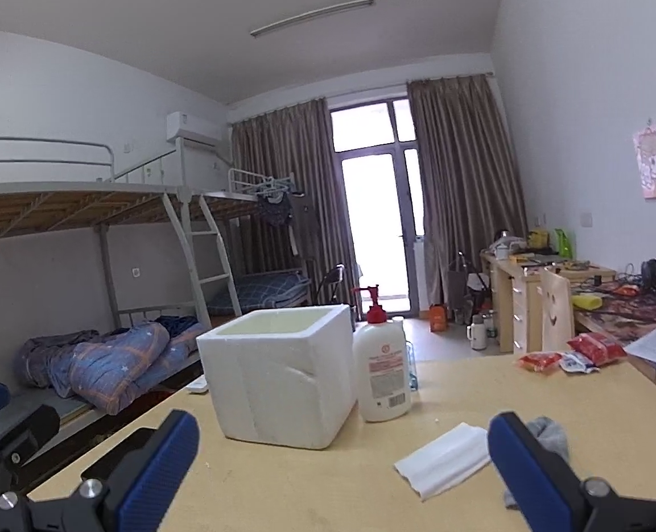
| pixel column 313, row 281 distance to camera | 158.9 inches |
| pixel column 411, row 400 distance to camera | 20.2 inches |
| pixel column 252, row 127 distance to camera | 164.3 inches |
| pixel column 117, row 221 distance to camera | 96.5 inches |
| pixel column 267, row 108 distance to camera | 163.5 inches |
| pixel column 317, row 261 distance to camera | 158.4 inches |
